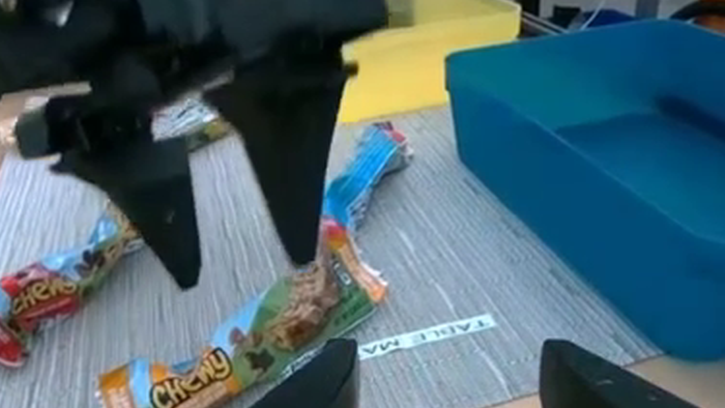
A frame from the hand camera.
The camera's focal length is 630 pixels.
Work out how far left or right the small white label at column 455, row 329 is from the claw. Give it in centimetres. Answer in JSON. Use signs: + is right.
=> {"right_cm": 1.9}
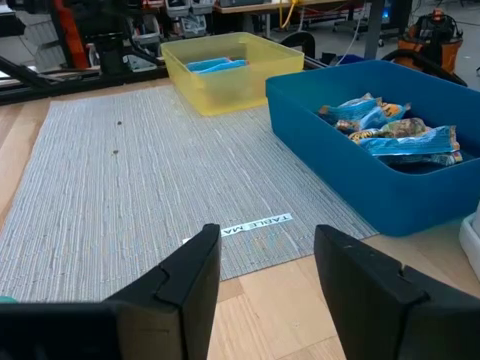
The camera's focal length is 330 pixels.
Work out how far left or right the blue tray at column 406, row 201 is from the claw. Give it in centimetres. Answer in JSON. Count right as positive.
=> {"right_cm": 11.4}
